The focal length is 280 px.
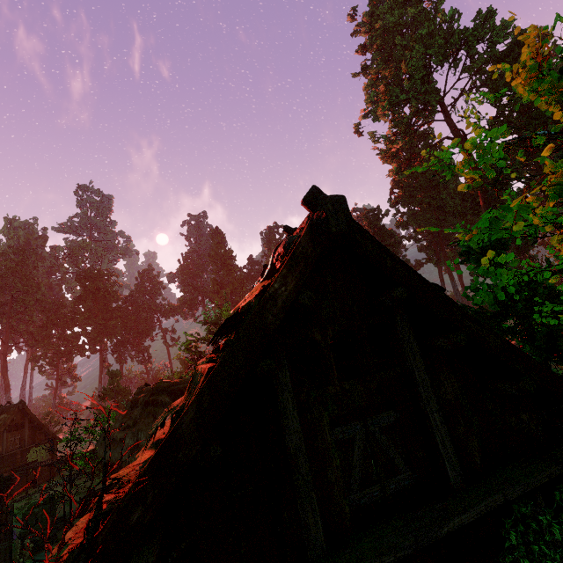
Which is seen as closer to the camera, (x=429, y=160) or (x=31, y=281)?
(x=429, y=160)

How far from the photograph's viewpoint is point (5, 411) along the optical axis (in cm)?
2664

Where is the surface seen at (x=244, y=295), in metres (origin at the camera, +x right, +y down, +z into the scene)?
(-8.22, 3.00, 61.88)

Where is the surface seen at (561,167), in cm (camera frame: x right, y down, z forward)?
(349, -142, 350)

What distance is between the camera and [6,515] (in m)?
13.3

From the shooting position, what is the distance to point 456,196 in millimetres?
44594

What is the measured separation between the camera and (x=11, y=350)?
225 feet

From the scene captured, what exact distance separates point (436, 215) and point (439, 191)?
13.8 ft

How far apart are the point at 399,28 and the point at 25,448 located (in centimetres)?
6397

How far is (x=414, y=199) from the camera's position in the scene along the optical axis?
48.5 m

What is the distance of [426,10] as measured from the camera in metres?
32.5

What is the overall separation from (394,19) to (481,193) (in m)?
24.4

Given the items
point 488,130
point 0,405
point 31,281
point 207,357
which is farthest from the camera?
point 31,281

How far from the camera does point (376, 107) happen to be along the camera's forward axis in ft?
137

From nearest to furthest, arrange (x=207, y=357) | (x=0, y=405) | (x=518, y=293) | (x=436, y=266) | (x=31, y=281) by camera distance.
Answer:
(x=207, y=357)
(x=518, y=293)
(x=0, y=405)
(x=436, y=266)
(x=31, y=281)

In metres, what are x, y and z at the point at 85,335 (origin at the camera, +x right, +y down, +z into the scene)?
(-35.44, 9.80, 50.97)

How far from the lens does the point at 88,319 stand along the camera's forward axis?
5209 cm

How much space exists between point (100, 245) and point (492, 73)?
3416 inches

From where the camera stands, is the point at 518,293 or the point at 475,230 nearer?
the point at 475,230

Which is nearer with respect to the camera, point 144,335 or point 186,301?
point 144,335

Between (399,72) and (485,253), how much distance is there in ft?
127

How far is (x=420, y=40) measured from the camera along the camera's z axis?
1218 inches

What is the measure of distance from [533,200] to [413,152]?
176 feet
